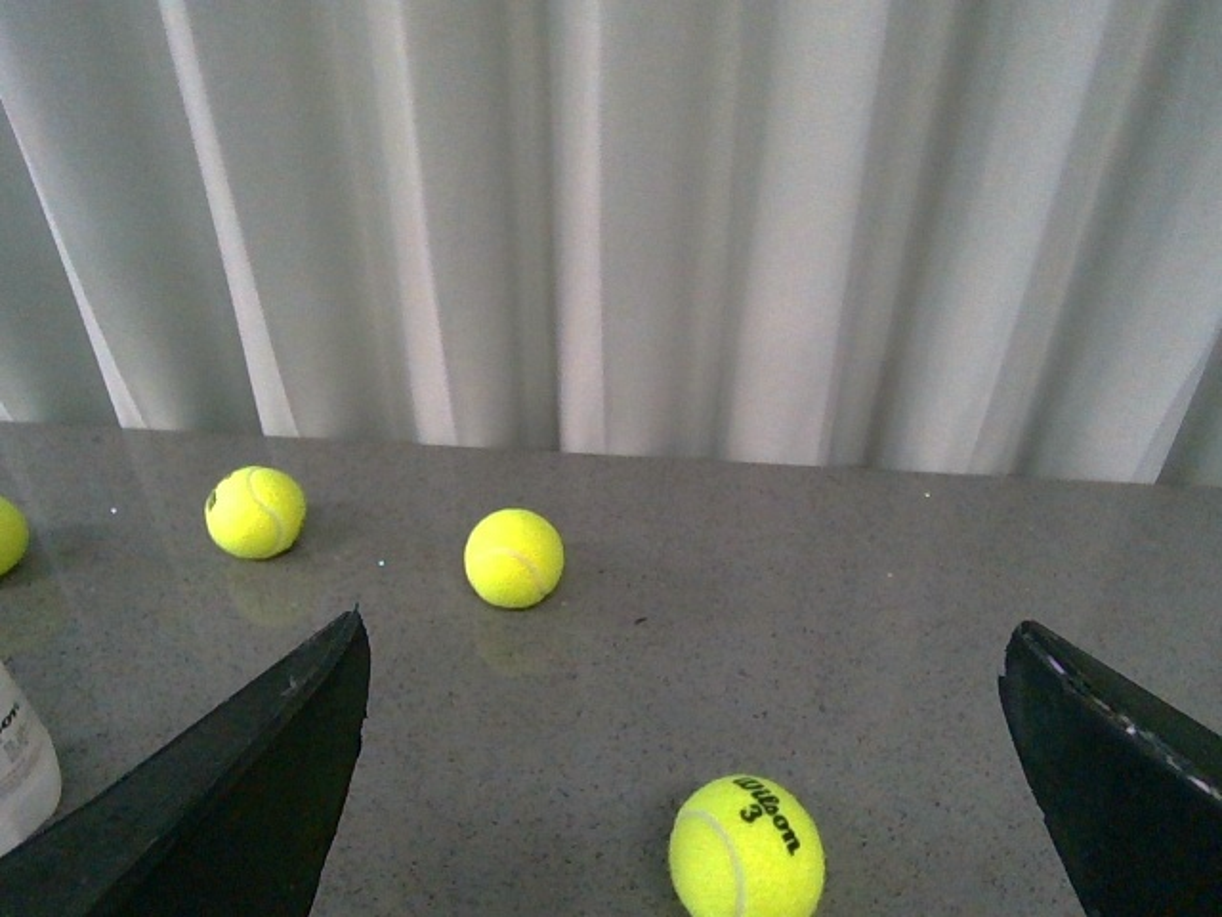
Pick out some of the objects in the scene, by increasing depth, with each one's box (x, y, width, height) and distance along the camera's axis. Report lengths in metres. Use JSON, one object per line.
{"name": "yellow tennis ball", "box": [668, 776, 157, 141], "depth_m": 0.306}
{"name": "yellow tennis ball", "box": [464, 508, 99, 101], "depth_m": 0.495}
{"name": "yellow tennis ball", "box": [204, 466, 102, 94], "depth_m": 0.539}
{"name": "yellow tennis ball", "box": [0, 497, 29, 78], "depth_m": 0.540}
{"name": "white curtain", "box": [0, 0, 1222, 483], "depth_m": 0.630}

